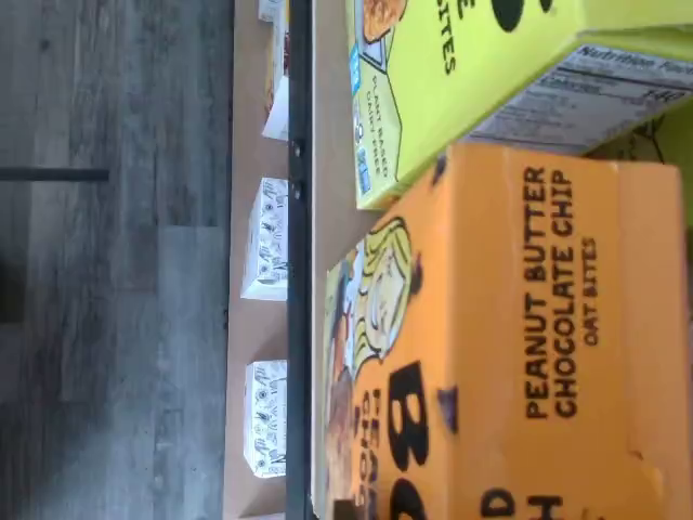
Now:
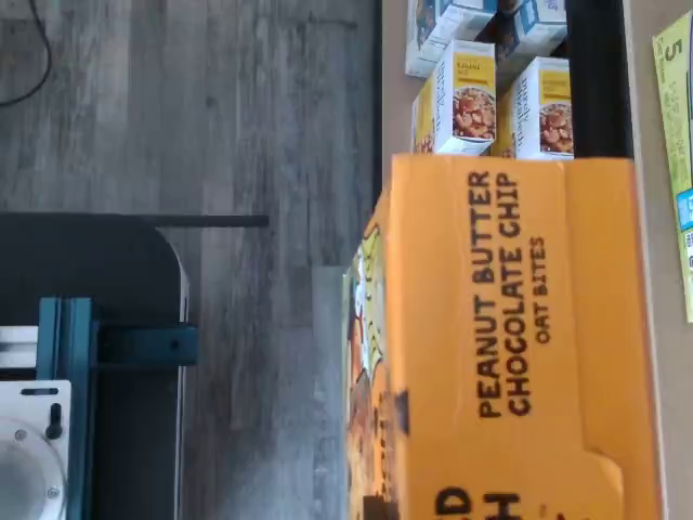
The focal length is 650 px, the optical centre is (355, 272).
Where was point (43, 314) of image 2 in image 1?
out of view
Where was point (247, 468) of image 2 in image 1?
[77, 443]
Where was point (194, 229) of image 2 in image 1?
[23, 183]
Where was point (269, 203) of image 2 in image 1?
[109, 156]
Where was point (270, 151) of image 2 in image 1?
[112, 99]
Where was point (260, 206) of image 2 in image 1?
[99, 159]
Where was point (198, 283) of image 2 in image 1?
[26, 242]
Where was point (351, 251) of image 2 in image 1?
[202, 210]
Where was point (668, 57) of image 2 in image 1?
out of view
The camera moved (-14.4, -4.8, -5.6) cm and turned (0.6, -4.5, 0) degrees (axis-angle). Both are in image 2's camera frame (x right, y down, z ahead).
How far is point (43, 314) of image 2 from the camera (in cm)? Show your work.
In image 1: out of view, so can't triangulate
Estimated depth ≈ 59.9 cm
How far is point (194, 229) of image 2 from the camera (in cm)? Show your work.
In image 1: (23, 183)
Lens distortion: small
Corrected for the turn = (23, 183) rotated by (-0.6, 4.5, 0) degrees = (85, 193)
Parallax in x = 85 − 194 = -109 px
Pixels from centre = 85 − 355 = -270 px
Depth = (focal length × move right − pixels from centre × move ahead) ÷ parallax = (650 × (-14.4) − (-270) × (-5.6)) ÷ (-109) = (-9360 − 1512) ÷ (-109) = -10872 ÷ (-109) = 99.7 cm
